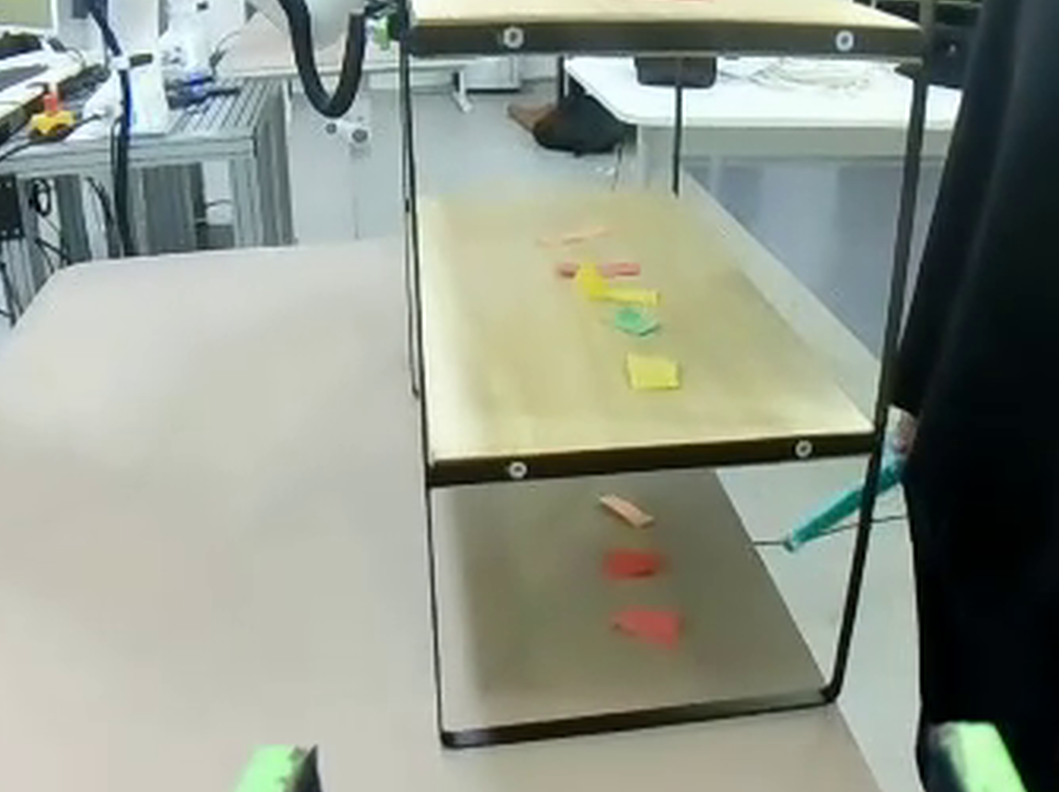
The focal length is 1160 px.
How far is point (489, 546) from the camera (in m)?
0.70
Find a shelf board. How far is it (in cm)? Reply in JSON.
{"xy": [524, 359], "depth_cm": 57.6}
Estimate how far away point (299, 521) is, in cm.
74.7
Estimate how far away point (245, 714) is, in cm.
57.1
